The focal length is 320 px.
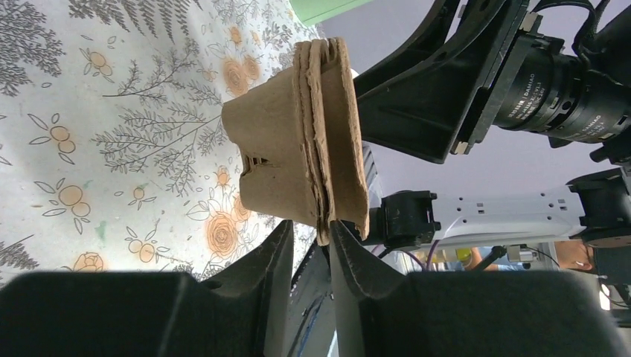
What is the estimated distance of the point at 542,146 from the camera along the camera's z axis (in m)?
0.695

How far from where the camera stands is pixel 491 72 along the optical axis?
0.184 m

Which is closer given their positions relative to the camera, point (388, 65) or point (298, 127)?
point (298, 127)

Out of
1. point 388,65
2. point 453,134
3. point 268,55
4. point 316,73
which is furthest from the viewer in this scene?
point 268,55

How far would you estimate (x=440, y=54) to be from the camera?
18.8 cm

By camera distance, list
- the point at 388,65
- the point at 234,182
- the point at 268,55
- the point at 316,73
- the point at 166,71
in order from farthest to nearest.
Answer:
the point at 268,55 → the point at 234,182 → the point at 166,71 → the point at 388,65 → the point at 316,73

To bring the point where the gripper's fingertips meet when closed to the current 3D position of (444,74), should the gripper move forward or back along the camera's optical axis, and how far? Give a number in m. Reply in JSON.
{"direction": "forward", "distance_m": 0.046}

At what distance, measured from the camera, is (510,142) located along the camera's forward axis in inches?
28.09

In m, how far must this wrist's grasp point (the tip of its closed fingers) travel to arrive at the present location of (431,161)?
0.106

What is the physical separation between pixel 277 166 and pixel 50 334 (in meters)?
0.135

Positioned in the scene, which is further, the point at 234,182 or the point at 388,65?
the point at 234,182

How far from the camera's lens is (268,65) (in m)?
0.423

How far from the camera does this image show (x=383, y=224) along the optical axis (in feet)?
1.661

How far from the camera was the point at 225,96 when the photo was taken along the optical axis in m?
0.330

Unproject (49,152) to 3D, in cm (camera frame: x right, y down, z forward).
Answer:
(-15.1, -1.6, 17.9)

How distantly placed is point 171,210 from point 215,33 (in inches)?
7.81

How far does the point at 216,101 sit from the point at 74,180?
15.7 centimetres

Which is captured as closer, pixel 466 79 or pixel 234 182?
pixel 466 79

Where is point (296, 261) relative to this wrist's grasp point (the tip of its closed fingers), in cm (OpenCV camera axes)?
(-2.4, 8.1, 25.4)

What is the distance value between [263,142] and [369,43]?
62.4cm

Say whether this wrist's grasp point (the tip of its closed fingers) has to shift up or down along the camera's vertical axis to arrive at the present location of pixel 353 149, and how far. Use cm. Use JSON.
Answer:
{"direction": "up", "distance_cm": 3.3}

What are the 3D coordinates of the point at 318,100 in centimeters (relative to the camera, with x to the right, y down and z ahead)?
(0.0, -3.3, 13.1)

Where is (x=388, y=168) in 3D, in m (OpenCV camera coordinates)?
(0.185, -0.035, 0.834)

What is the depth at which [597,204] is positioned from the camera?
16.69 inches

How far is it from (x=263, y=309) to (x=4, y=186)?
0.175 m

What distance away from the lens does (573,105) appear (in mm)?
211

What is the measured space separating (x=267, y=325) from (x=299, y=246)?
13.65 inches
